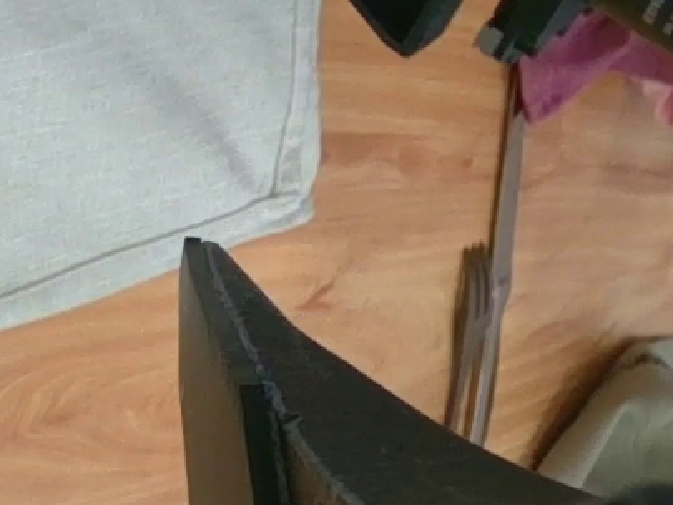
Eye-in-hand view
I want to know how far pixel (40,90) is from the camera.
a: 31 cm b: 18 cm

a

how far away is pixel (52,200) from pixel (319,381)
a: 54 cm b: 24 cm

b

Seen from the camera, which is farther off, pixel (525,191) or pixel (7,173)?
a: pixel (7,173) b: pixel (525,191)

b

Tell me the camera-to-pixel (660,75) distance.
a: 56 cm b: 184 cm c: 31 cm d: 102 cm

a

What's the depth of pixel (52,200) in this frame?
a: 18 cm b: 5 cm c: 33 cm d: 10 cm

c

